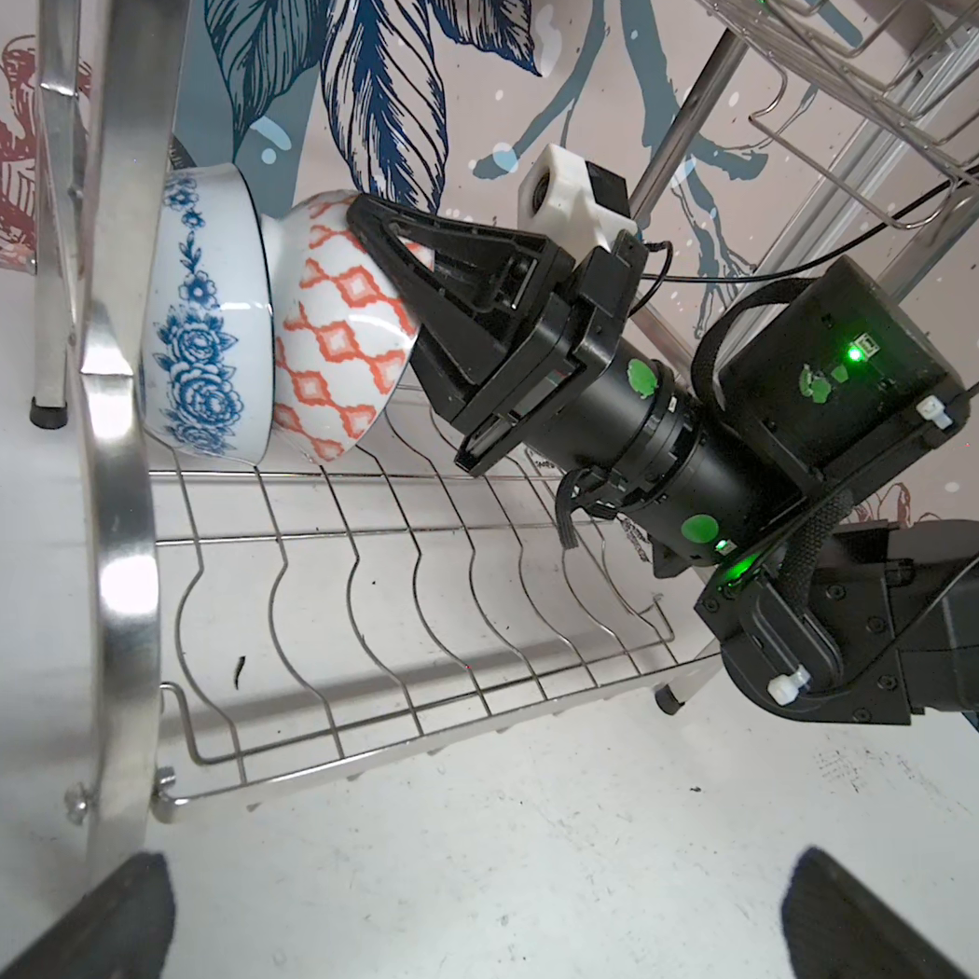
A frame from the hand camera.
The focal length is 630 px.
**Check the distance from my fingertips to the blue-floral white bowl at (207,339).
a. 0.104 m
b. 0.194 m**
b. 0.194 m

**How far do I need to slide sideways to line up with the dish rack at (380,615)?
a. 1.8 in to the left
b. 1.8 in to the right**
a. 1.8 in to the left

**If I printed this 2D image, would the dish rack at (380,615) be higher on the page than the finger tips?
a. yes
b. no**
a. yes

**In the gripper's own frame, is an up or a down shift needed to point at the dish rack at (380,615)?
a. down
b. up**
a. down

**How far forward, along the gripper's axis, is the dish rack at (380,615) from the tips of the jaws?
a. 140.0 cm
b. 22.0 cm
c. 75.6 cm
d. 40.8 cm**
b. 22.0 cm

